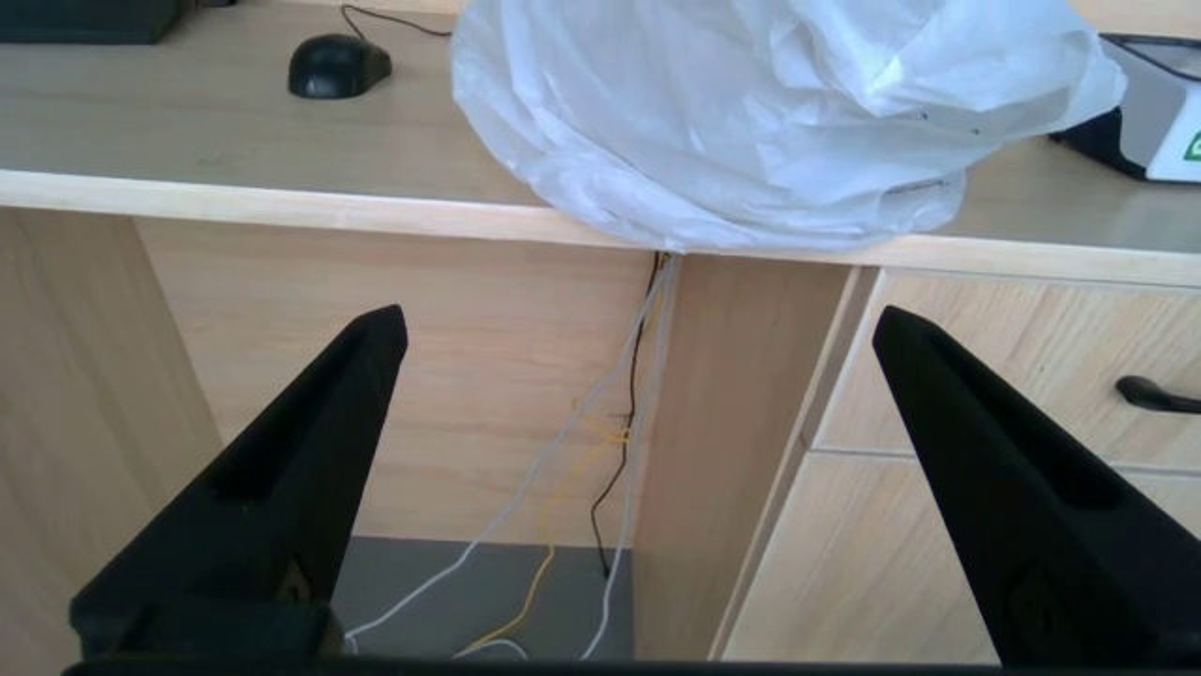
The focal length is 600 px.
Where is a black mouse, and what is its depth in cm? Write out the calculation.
Pixel: (340, 66)
Endpoints: (289, 66), (391, 66)
Apparent span = 391 - 289 = 102 px
True span ≈ 7.2 cm
Depth = focal length · true span / apparent span = 600 · 7.2 / 102 = 42.4 cm
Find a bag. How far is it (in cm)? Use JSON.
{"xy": [860, 128], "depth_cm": 20.9}
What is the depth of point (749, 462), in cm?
48.3
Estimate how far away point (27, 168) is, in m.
0.273
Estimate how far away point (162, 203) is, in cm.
25.9
